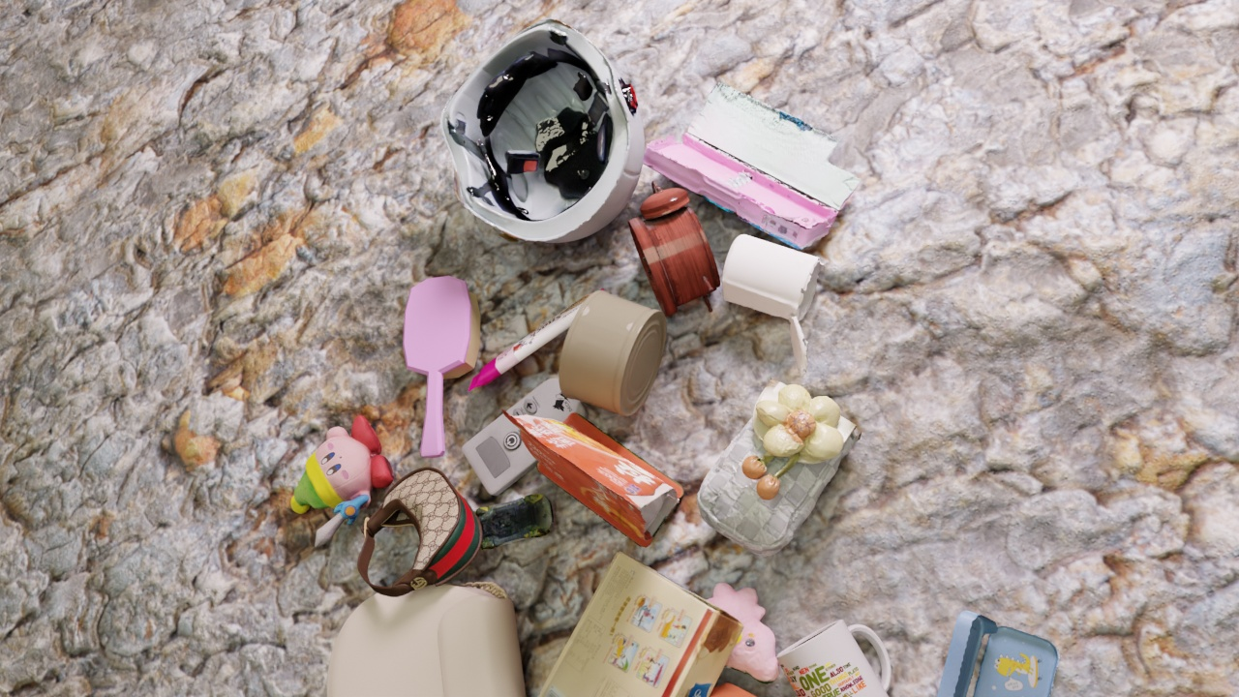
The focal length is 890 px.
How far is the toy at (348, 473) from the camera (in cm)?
107.7
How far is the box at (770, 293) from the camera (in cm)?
97.5
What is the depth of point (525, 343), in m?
1.052
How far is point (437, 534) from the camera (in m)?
0.966
